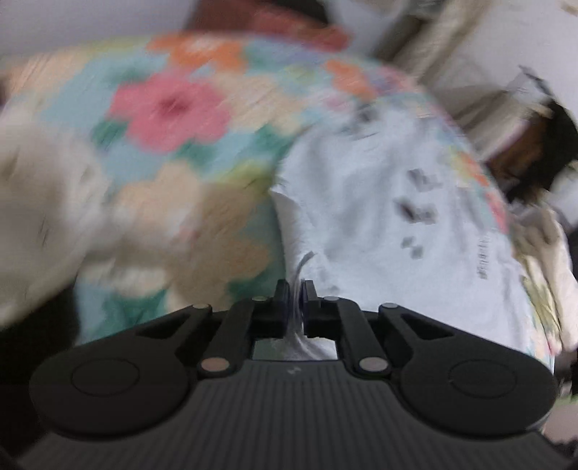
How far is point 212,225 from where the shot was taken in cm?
24.2

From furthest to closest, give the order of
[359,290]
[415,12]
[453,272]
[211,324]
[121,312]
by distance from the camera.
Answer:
[415,12], [453,272], [359,290], [121,312], [211,324]

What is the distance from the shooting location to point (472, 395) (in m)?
0.044

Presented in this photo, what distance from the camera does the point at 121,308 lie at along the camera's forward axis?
164 mm

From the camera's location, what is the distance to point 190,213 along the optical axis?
9.31 inches

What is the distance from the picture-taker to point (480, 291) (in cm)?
44.4

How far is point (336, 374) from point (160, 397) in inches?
1.66

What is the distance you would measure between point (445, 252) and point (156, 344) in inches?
19.12

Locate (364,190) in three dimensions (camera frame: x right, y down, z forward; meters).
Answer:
(0.108, -0.058, 0.389)

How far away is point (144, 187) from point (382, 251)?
0.950ft

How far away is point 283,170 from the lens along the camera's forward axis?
12.51 inches

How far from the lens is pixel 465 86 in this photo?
1.058 m

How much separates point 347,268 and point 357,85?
0.507 m

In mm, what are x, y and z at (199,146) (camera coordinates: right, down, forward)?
(-103, -93, 281)

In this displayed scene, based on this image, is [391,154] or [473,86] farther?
[473,86]

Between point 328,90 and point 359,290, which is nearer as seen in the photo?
point 359,290

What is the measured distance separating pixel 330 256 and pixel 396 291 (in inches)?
4.16

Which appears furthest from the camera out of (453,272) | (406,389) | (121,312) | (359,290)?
(453,272)

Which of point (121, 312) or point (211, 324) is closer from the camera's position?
point (211, 324)

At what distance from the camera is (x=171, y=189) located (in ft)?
0.779

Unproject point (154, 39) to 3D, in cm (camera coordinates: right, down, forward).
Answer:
(-24.0, -33.2, 34.0)

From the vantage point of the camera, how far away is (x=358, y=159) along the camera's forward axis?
16.69 inches

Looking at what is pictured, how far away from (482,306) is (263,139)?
50.3 cm
